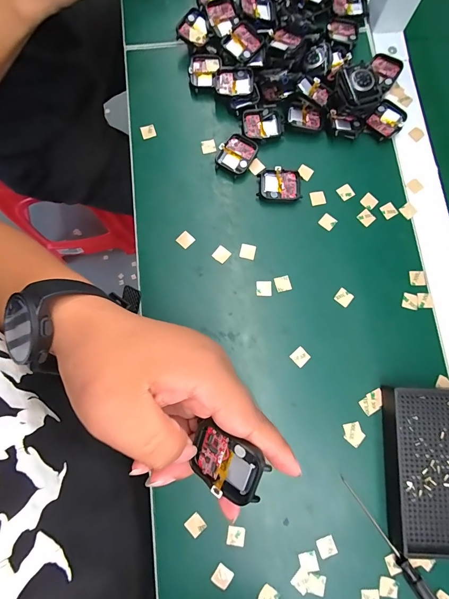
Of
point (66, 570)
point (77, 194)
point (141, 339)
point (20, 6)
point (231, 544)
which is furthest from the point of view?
point (77, 194)

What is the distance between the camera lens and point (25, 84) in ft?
1.488

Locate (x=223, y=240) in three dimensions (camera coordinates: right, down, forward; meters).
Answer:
(-0.001, -0.063, 0.331)

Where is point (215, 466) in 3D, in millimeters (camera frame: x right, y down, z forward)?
(-5, 98, 182)

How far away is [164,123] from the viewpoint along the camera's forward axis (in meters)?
0.362

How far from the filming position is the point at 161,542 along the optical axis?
27.7cm

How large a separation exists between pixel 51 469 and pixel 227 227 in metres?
0.259

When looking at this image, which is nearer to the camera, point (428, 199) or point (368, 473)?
point (368, 473)

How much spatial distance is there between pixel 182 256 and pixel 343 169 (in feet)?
0.679

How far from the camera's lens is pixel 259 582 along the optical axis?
0.897 ft

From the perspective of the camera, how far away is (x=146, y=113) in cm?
36.0

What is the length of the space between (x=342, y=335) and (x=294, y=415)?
92 millimetres

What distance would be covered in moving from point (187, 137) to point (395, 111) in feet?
0.788

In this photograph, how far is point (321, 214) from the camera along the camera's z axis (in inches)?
13.38

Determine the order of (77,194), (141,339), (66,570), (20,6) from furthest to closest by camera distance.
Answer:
1. (77,194)
2. (20,6)
3. (66,570)
4. (141,339)

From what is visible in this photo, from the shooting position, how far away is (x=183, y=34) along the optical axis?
35.8 centimetres

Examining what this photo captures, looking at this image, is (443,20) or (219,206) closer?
(219,206)

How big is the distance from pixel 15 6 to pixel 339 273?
1.422 feet

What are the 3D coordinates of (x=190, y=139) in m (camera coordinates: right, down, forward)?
(-0.039, -0.183, 0.356)

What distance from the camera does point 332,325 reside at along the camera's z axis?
1.038ft

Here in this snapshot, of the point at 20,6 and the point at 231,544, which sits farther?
the point at 20,6

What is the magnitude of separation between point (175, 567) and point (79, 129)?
64.8 centimetres

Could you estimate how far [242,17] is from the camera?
1.139 feet
